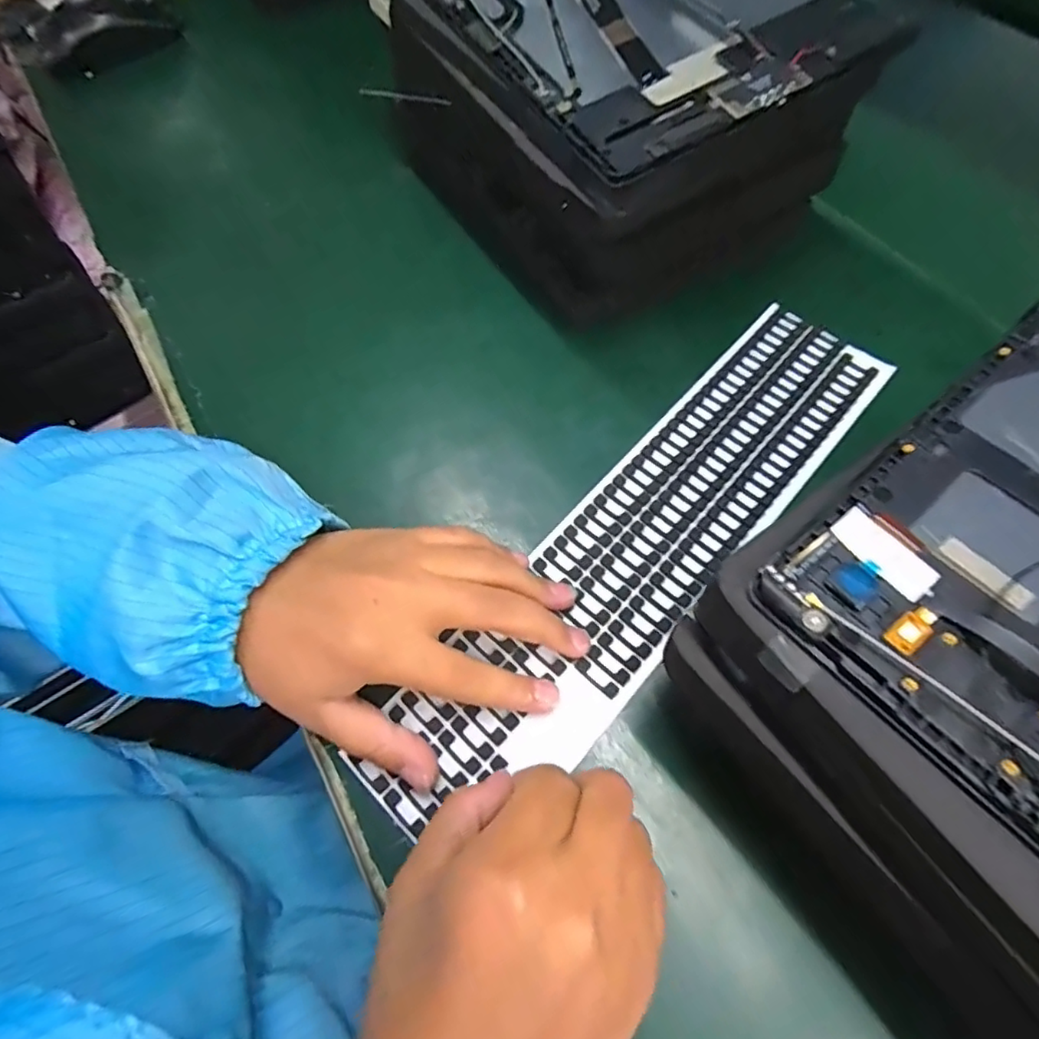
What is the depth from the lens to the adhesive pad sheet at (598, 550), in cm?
26.6
